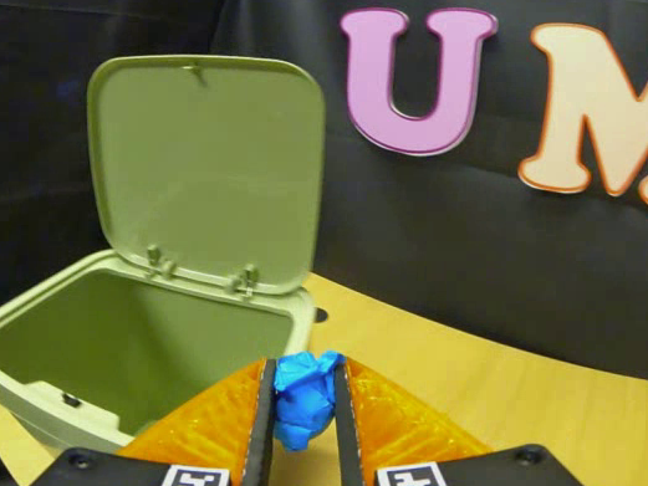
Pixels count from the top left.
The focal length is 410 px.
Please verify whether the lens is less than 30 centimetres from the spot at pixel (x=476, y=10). no
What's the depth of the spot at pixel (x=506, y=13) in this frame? around 54.8 centimetres
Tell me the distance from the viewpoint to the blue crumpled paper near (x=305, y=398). around 13.1 centimetres
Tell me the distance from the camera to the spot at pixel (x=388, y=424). around 9.8 centimetres
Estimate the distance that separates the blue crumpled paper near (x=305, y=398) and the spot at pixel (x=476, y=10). around 73.9 centimetres
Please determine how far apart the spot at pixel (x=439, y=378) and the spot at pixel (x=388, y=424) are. around 59.3 centimetres
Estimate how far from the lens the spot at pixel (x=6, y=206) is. around 62.8 centimetres
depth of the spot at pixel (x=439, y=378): around 62.8 centimetres
